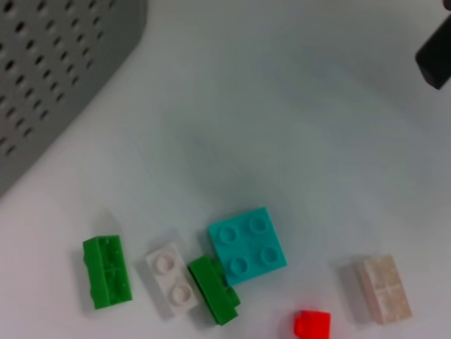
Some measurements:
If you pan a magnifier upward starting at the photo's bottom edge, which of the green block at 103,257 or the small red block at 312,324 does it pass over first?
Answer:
the small red block
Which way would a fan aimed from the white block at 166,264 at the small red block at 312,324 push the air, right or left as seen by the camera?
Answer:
right
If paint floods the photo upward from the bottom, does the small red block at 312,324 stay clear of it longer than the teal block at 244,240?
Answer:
no
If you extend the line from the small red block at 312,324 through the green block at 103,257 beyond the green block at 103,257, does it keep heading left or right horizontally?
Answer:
left
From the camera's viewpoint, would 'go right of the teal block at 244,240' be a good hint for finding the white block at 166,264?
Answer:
no
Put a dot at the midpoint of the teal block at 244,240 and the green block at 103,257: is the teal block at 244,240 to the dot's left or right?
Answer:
right
